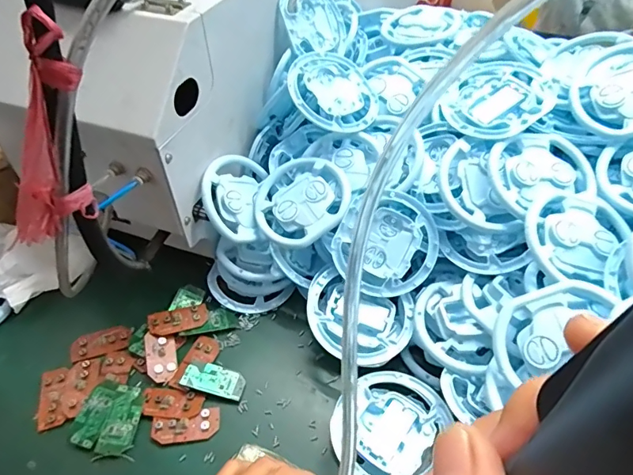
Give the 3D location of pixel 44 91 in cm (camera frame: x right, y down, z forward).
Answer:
(-14.0, -7.5, 23.1)

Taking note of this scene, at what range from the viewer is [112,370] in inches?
17.88

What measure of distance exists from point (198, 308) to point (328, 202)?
18.7 centimetres

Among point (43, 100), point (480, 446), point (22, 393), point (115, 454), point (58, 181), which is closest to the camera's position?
point (480, 446)

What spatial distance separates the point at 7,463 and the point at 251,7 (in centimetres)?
49.2

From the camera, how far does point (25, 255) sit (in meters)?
0.499

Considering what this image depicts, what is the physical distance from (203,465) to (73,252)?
0.977 ft

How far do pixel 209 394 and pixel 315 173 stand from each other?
0.821ft

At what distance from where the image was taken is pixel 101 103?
1.450 ft

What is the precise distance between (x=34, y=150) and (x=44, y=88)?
37mm

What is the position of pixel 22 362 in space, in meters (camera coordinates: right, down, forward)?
(-0.307, 0.130, 0.467)

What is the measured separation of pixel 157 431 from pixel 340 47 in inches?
19.37

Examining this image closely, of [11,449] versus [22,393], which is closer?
[11,449]

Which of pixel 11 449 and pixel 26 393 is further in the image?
pixel 26 393

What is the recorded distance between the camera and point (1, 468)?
39.3cm

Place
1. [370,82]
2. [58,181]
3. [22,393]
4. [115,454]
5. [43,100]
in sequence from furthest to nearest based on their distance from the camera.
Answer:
[370,82]
[22,393]
[115,454]
[58,181]
[43,100]

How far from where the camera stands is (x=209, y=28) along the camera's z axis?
0.411m

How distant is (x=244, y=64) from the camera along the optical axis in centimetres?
48.6

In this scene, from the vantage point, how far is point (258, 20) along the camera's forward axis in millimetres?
488

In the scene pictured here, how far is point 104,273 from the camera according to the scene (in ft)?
1.697

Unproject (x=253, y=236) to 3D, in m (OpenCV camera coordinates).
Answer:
(-0.068, -0.001, 0.483)

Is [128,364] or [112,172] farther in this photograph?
[128,364]

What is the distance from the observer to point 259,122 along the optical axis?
0.535 m
